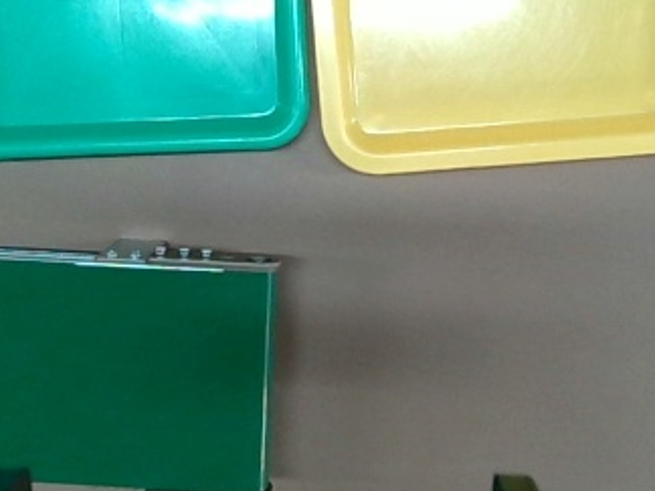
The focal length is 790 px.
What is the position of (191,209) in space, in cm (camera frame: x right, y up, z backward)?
(-9.6, 2.6, -54.9)

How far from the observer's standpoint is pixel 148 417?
0.506 metres

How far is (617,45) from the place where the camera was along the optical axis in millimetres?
522

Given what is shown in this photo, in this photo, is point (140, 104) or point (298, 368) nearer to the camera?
point (140, 104)

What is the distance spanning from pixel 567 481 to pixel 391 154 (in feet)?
0.913

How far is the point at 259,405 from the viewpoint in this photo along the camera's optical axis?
50.7cm

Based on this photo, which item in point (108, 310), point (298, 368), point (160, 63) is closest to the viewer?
point (108, 310)

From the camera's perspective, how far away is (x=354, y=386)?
572 millimetres

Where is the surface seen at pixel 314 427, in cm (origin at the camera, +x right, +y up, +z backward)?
(-1.0, -13.2, -57.9)

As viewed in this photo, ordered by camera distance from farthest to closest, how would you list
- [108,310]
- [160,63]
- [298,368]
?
[298,368] > [160,63] > [108,310]

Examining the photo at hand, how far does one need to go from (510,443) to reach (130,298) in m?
0.294

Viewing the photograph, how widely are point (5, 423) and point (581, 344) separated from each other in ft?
1.298

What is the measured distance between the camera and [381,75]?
1.730ft

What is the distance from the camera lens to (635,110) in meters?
0.531

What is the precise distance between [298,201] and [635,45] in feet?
0.827

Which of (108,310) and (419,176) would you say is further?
(419,176)

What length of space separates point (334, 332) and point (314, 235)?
0.072 metres

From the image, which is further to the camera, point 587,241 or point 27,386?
point 587,241

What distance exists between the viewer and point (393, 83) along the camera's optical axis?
1.734 ft

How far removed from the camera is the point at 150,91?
1.745 feet

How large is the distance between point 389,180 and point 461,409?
0.575ft

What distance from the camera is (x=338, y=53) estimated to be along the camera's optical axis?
504 millimetres

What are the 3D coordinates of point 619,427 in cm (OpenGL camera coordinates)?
(21.2, -13.2, -57.5)
